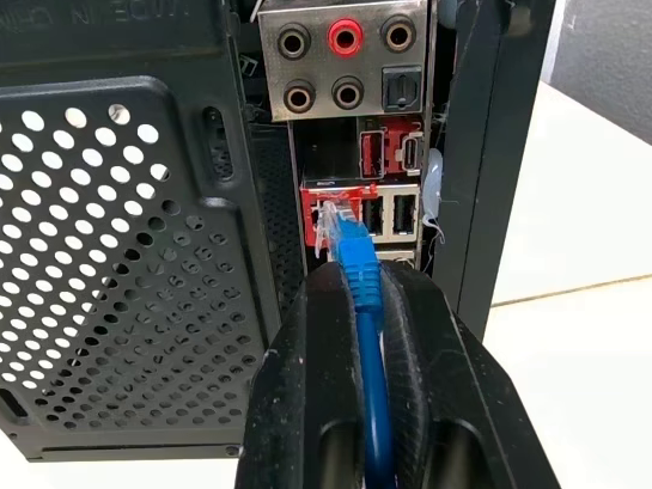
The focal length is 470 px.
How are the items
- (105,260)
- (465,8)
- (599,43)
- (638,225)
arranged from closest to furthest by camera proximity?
(465,8) < (105,260) < (638,225) < (599,43)

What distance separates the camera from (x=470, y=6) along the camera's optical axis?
0.325 feet

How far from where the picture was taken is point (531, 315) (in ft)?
0.821

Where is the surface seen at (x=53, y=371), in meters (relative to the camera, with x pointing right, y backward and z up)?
(-0.098, -0.167, -0.046)

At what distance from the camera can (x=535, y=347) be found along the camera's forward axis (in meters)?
0.235

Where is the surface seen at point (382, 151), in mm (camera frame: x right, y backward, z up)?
(15, -123, 24)

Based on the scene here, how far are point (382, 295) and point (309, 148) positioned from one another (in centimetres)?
5.6

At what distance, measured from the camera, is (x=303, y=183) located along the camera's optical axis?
0.418 ft

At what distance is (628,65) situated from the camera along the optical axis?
51.4 cm

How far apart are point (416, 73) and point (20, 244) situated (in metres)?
0.118

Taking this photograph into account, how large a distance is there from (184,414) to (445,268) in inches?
4.59

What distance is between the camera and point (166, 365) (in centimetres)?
16.6

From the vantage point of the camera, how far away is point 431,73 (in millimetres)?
111

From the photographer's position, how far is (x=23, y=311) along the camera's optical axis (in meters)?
0.149

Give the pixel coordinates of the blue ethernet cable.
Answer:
[358,276]

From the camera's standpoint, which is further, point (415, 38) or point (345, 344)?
point (415, 38)

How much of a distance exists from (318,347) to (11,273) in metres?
0.119

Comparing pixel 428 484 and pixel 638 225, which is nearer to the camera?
pixel 428 484

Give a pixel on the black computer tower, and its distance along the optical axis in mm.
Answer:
(78, 221), 128 mm

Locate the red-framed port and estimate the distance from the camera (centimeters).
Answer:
(309, 219), 13.3 centimeters
